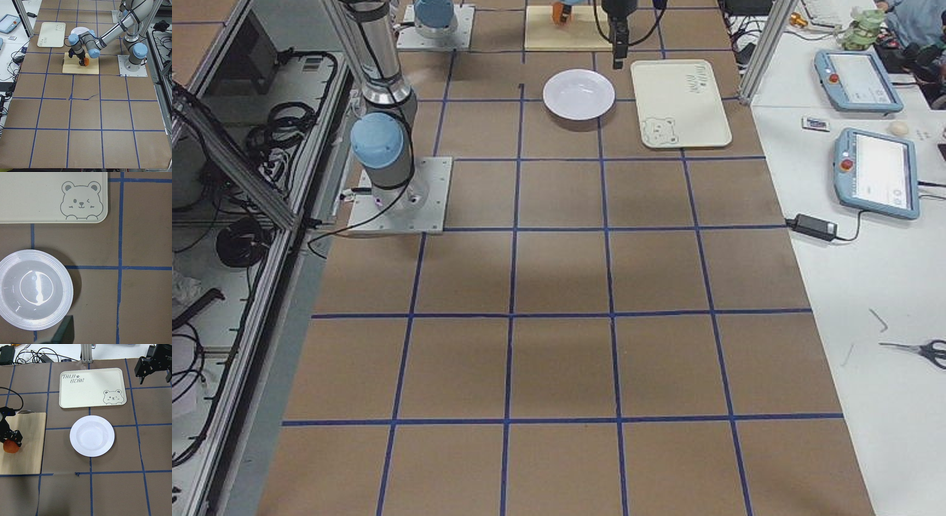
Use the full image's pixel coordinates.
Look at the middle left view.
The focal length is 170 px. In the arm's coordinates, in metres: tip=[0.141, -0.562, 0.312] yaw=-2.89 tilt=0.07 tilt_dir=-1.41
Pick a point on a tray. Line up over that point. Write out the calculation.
Tray: at (32, 196)
Spot straight below the gripper: (115, 273)
Gap right in the image: about -0.219 m
Gap up in the image: about 0.216 m
Image right, in the arm's axes = (cos(yaw), sin(yaw)) = (cos(-2.89), sin(-2.89)) = (-0.969, -0.249)
Image up, in the arm's axes = (-sin(yaw), cos(yaw)) = (0.249, -0.969)
Move = gap right * image right + gap up * image up = -0.219 * (-0.969, -0.249) + 0.216 * (0.249, -0.969) = (0.266, -0.155) m
New position = tip + move = (0.141, -0.562) + (0.266, -0.155) = (0.407, -0.717) m
Length of the move = sqrt(0.266^2 + (-0.155)^2) = 0.308 m
Lined up before moving (within 0.02 m)? 0.308 >= 0.02, so no
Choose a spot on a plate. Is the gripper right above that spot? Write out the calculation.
Plate: at (3, 294)
Spot straight below the gripper: (115, 273)
Gap right in the image: about -0.309 m
Gap up in the image: about -0.045 m
Image right, in the arm's axes = (cos(yaw), sin(yaw)) = (cos(-2.89), sin(-2.89)) = (-0.969, -0.249)
Image up, in the arm's axes = (-sin(yaw), cos(yaw)) = (0.249, -0.969)
Move = gap right * image right + gap up * image up = -0.309 * (-0.969, -0.249) + (-0.045) * (0.249, -0.969) = (0.288, 0.121) m
New position = tip + move = (0.141, -0.562) + (0.288, 0.121) = (0.429, -0.441) m
Length of the move = sqrt(0.288^2 + 0.121^2) = 0.312 m
Lined up (within 0.02 m)? 0.312 >= 0.02, so no
